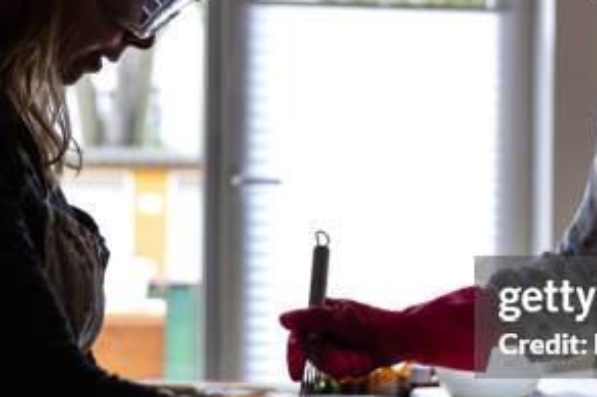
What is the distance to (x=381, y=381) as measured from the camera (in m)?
1.99

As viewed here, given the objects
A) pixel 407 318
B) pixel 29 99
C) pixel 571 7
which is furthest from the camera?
pixel 571 7

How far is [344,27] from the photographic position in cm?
302

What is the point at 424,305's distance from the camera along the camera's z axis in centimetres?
126

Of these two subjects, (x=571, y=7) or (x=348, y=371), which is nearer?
(x=348, y=371)

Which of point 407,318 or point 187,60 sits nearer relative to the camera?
point 407,318

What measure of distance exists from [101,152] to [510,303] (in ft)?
6.52

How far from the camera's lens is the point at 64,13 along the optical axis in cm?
101

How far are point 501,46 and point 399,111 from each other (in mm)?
341

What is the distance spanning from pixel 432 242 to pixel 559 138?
44 cm

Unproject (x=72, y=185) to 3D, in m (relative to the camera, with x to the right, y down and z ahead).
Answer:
(-0.61, -0.04, 3.15)

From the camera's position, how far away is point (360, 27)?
9.92ft

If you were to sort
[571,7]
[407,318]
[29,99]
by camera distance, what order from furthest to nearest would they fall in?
[571,7] > [407,318] > [29,99]

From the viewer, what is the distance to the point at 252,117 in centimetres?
301

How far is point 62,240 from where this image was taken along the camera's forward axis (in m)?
1.01

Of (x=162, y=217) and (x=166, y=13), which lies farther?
(x=162, y=217)

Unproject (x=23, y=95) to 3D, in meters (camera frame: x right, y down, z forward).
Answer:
(-0.24, -0.09, 1.00)

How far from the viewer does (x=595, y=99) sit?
2.96 m

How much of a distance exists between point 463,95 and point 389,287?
56cm

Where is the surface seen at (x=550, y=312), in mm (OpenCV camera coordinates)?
(292, 131, 1314)

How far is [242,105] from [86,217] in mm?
1883

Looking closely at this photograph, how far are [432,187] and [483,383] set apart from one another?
119 centimetres

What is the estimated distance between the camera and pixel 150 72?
3070 millimetres
